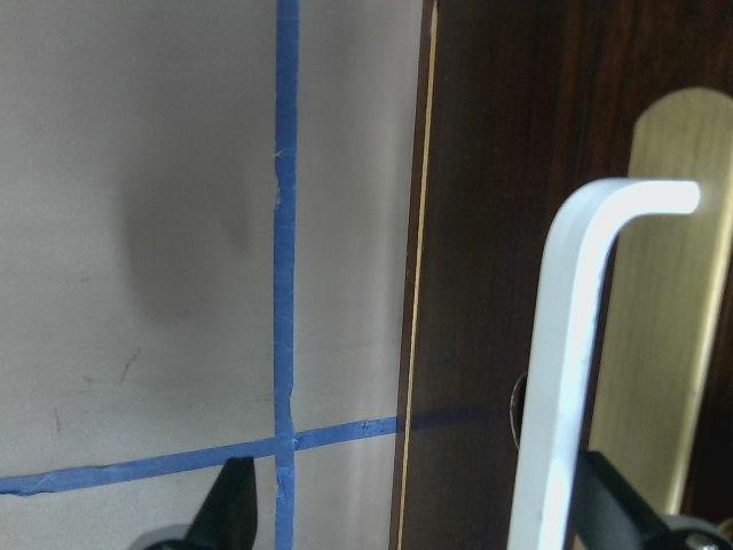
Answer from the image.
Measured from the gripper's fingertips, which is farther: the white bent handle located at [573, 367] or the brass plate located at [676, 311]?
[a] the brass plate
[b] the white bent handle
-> [a]
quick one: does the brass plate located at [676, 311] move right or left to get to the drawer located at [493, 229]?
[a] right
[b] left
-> [b]
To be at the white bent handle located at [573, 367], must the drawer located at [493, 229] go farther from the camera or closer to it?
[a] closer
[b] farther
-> [a]
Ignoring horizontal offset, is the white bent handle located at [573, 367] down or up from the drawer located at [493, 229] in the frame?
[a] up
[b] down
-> [b]
